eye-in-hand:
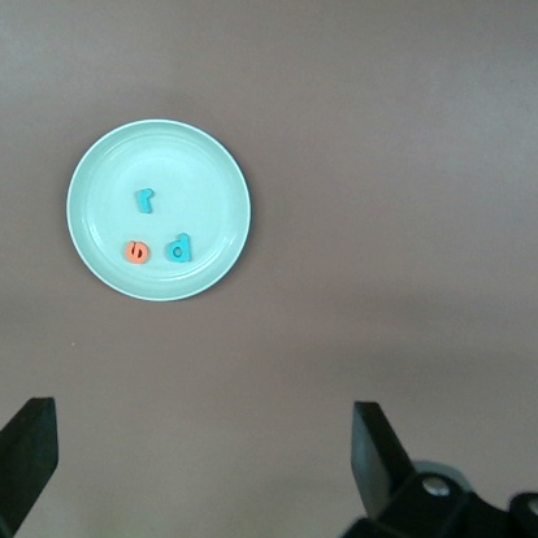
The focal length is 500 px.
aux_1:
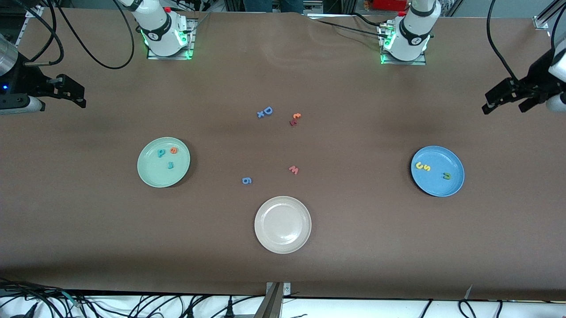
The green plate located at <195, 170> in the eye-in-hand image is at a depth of 55.9 cm.
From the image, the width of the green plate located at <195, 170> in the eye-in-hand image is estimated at 20.1 cm.
